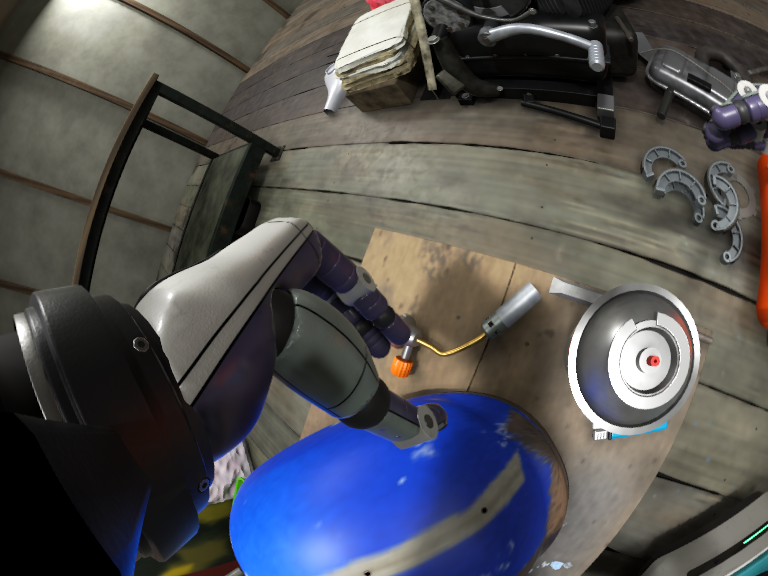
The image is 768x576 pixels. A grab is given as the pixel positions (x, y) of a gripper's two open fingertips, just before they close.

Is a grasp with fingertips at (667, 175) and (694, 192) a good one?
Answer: No

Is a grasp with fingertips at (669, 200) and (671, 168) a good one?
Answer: Yes

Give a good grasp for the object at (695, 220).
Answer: [[685, 211], [709, 225]]

